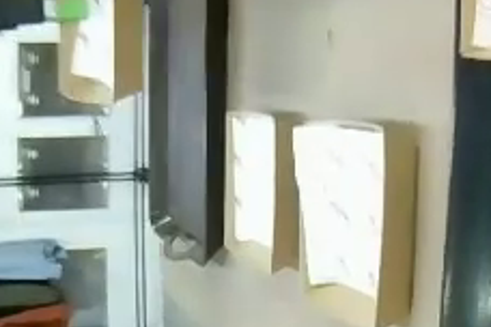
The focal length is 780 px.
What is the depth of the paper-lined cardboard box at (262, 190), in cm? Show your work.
Actual span ~ 15.2 cm
Edge pixels: (262, 115), (262, 272)
Span in the image = 272 - 115 = 157 px
Depth = focal length * actual span / span in the image = 780 * 15.2 / 157 = 75.5 cm
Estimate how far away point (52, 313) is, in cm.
439.4
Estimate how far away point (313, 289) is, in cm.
65.2
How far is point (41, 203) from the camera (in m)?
4.328
